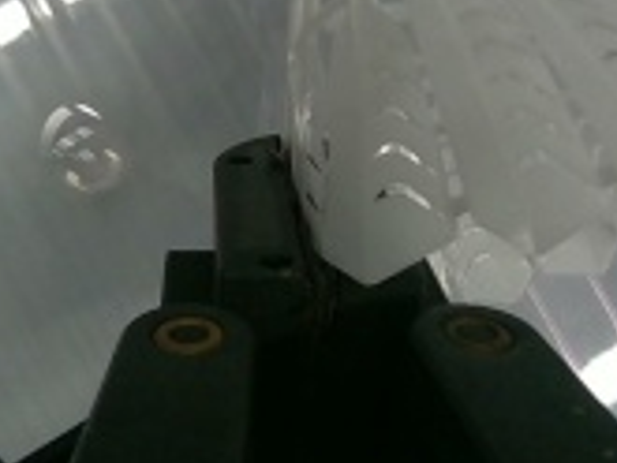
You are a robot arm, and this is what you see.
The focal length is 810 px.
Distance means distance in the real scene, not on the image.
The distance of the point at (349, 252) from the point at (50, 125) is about eight centimetres.
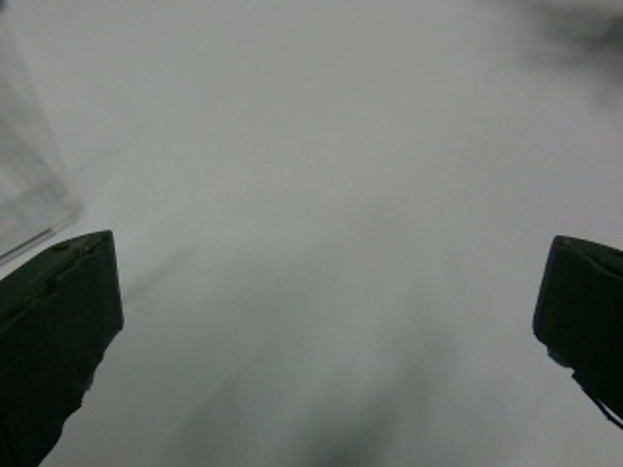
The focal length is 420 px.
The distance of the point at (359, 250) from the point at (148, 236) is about eight centimetres.
